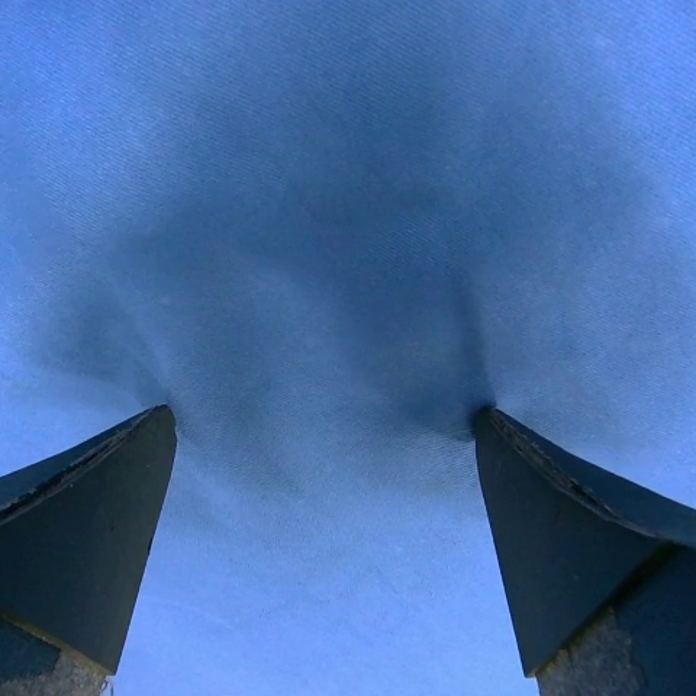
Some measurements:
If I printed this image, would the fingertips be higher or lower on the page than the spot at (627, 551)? Higher
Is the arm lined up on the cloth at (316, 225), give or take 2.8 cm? No
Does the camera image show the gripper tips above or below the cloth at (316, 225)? Below
